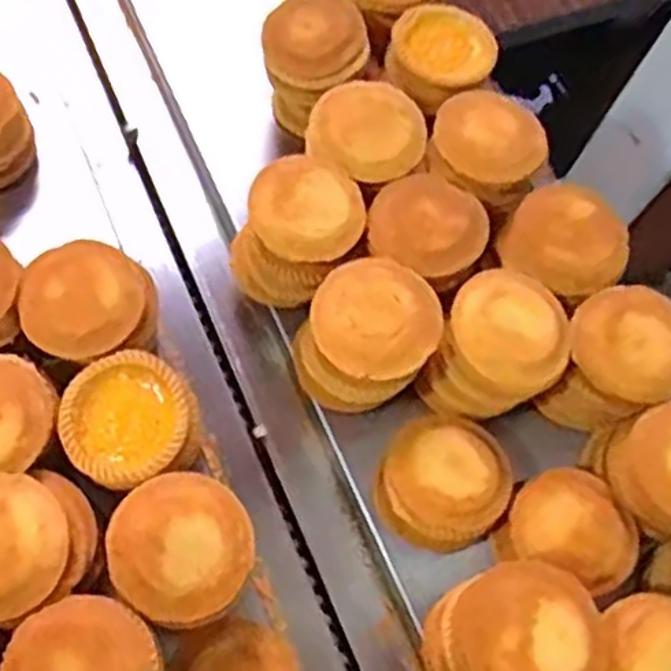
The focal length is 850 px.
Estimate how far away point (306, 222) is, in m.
0.510
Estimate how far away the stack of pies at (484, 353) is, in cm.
52.0
